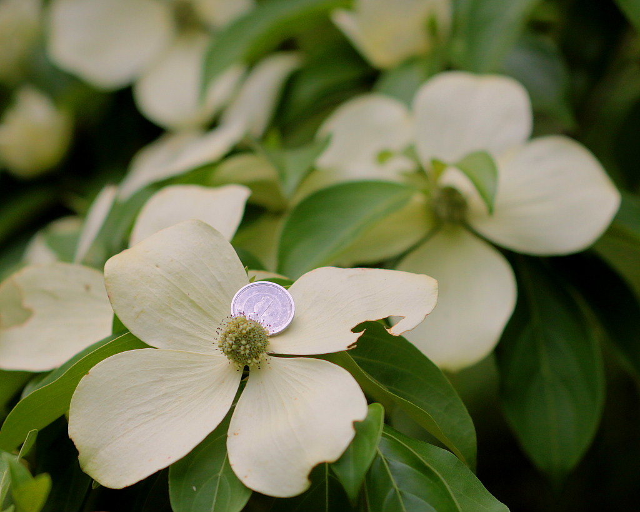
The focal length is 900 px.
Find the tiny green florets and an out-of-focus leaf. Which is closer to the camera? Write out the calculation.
Tiny green florets: at (244, 342), depth ~ 27.2 cm
Out-of-focus leaf: at (550, 372), depth ~ 37.4 cm
Compare the depths: 27.2 < 37.4
Closer: tiny green florets
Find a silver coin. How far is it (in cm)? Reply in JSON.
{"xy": [265, 305], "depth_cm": 28.2}
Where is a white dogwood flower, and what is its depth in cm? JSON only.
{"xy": [207, 376], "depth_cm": 27.6}
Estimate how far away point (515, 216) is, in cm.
35.8
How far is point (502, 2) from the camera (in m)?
0.428
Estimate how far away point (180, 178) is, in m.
0.385
